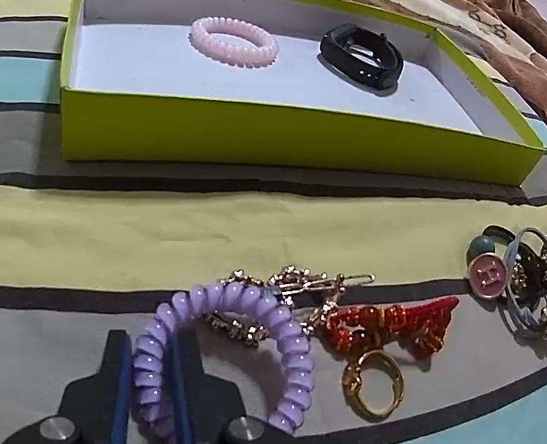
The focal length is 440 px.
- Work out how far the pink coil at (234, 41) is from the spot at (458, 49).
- 18.3 centimetres.
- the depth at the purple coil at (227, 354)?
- 12.9 centimetres.
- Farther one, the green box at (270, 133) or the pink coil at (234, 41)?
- The pink coil.
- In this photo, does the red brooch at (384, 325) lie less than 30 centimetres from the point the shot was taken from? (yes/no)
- Yes.
